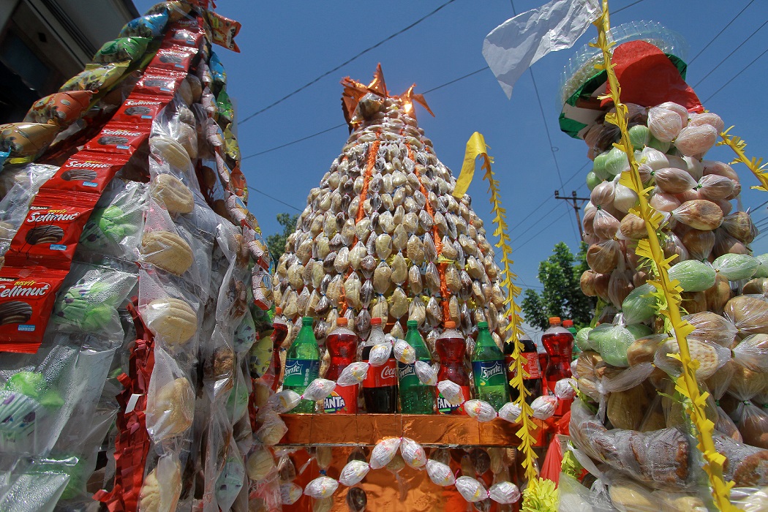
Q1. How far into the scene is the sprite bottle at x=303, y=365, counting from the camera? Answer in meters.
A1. about 1.198 metres

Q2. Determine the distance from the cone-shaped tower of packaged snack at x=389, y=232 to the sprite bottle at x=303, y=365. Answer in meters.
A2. about 0.476 metres

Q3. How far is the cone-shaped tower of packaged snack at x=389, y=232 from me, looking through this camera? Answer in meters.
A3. about 1.462 metres

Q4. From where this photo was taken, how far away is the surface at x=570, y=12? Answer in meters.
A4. about 0.875 metres

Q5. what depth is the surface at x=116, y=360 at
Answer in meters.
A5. about 0.719 metres

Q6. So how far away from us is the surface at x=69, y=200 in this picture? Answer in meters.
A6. about 0.744 metres

